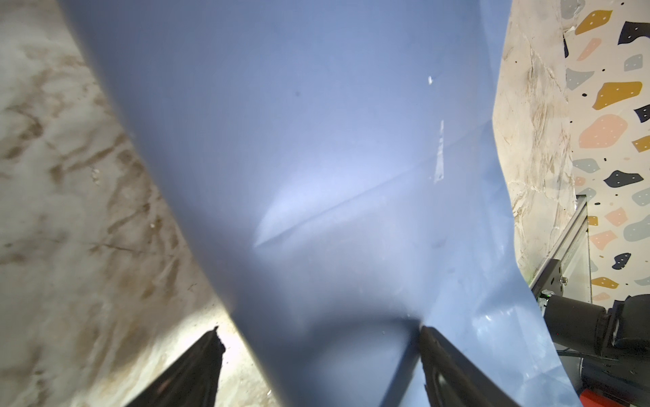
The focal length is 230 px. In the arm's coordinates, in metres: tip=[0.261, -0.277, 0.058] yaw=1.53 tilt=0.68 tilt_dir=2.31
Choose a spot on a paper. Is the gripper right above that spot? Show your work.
Paper: pixel (317, 158)
Going straight down, the gripper lands at: (275, 303)
Offset right in the picture: about -0.016 m, after correcting for the viewing angle (in raw pixels, the point is right of the landing spot)
Offset up in the picture: about 0.064 m
Picture right, in the arm's axes = (cos(yaw), sin(yaw)) = (cos(1.53), sin(1.53)) = (0.041, 0.999)
Picture up, in the arm's axes = (-sin(yaw), cos(yaw)) = (-0.999, 0.041)
Move = offset right * picture right + offset up * picture up = -0.016 * (0.041, 0.999) + 0.064 * (-0.999, 0.041) = (-0.065, -0.013) m
Goal = tip + move = (0.261, -0.277) + (-0.065, -0.013) = (0.196, -0.290) m
Distance to move = sqrt((-0.065)^2 + (-0.013)^2) = 0.066 m
Lined up (within 0.02 m)? 0.066 >= 0.02, so no
